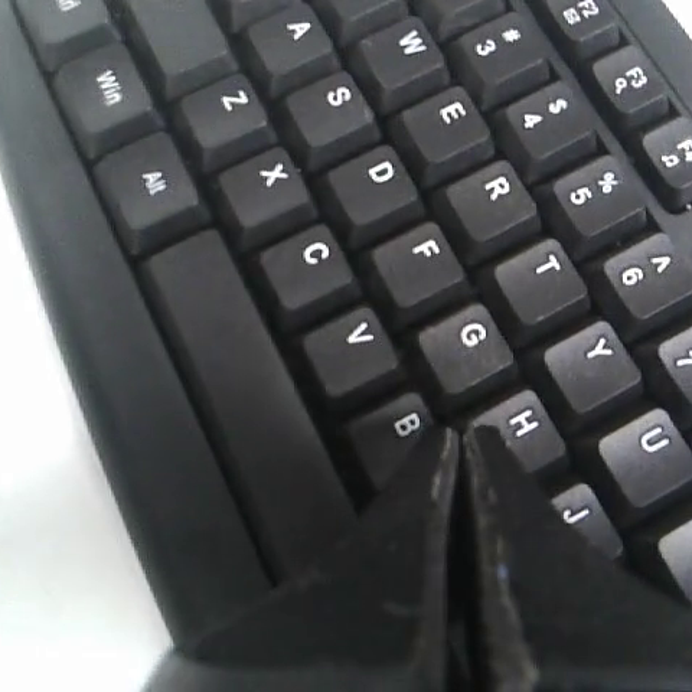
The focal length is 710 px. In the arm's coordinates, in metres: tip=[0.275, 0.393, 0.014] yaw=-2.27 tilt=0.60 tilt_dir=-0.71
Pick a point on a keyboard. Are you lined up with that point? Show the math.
Keyboard: pixel (330, 229)
Where the gripper would land if it went straight down: (458, 517)
Error right in the image ≈ -0.027 m
Error up in the image ≈ 0.053 m
Image right, in the arm's axes = (cos(yaw), sin(yaw)) = (cos(-2.27), sin(-2.27)) = (-0.644, -0.765)
Image up, in the arm's axes = (-sin(yaw), cos(yaw)) = (0.765, -0.644)
Move = error right × image right + error up × image up = -0.027 × (-0.644, -0.765) + 0.053 × (0.765, -0.644) = (0.058, -0.013) m
Goal = tip + move = (0.275, 0.393) + (0.058, -0.013) = (0.333, 0.380) m
Distance to move = √(0.058² + (-0.013)²) = 0.059 m
Lined up (within 0.02 m)? 0.059 ≥ 0.02, so no
